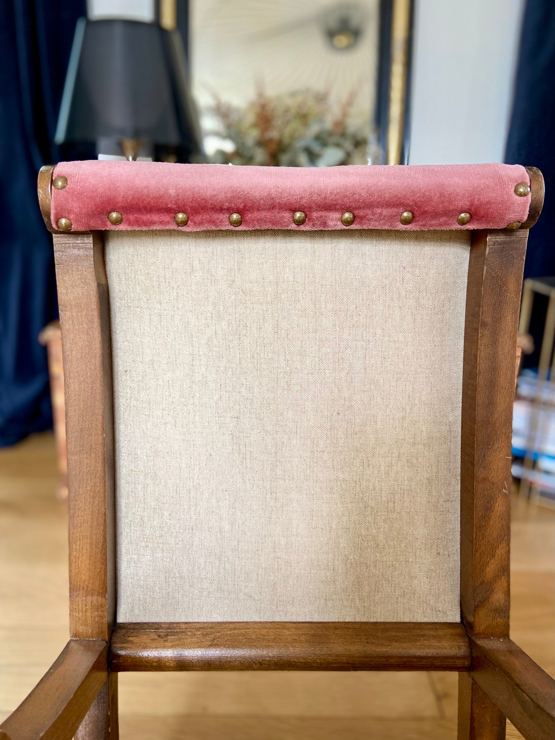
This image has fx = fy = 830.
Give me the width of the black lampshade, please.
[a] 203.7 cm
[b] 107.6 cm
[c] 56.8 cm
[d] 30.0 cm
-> d
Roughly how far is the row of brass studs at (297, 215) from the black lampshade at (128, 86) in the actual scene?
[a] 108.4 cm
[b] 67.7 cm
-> a
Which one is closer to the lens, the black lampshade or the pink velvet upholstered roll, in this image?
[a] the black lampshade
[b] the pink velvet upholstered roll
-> b
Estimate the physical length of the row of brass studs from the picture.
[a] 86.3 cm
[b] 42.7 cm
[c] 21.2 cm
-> b
